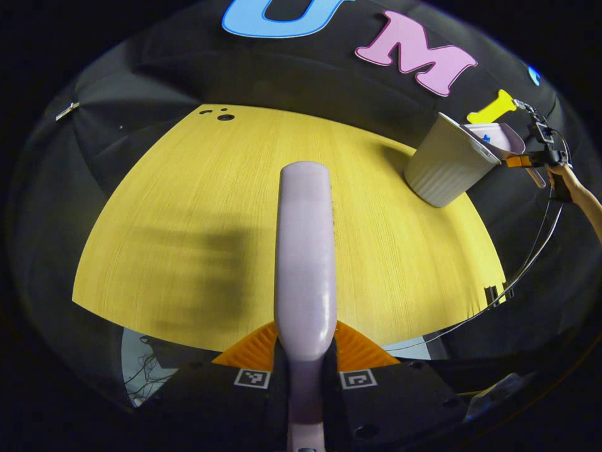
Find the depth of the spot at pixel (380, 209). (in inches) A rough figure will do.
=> 15 in
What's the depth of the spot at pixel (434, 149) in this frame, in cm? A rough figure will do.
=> 35 cm
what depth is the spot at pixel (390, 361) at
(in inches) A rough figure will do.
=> 3 in
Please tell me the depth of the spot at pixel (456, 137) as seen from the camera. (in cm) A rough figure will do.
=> 28 cm
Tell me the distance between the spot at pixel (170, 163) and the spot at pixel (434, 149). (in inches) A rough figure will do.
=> 23 in
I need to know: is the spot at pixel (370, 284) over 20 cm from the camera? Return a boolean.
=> true
